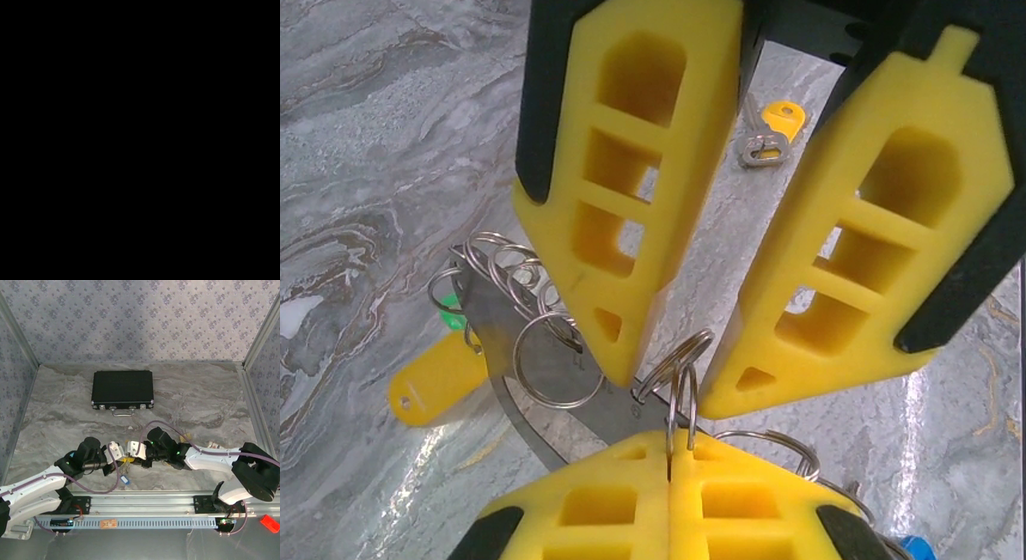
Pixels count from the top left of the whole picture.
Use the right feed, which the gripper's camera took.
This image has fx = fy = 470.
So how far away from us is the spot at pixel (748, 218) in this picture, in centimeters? 21.6 centimeters.
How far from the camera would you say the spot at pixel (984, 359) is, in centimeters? 17.6 centimeters.
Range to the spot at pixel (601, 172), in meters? 0.072 meters.
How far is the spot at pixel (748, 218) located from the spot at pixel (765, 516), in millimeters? 162 millimeters.
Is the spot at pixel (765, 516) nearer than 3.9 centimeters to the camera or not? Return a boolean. False
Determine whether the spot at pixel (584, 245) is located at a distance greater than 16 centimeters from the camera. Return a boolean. False
